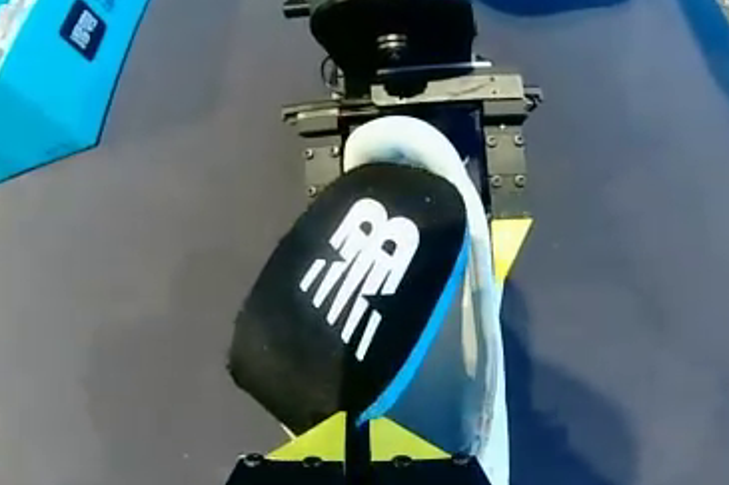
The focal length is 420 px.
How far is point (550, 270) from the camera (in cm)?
23.8
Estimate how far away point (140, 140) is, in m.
0.340
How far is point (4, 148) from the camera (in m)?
0.326
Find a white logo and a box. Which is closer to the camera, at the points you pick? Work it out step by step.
White logo: at (374, 242), depth ≈ 12.0 cm
Box: at (40, 108), depth ≈ 27.9 cm
Depths: 12.0 < 27.9
Closer: white logo
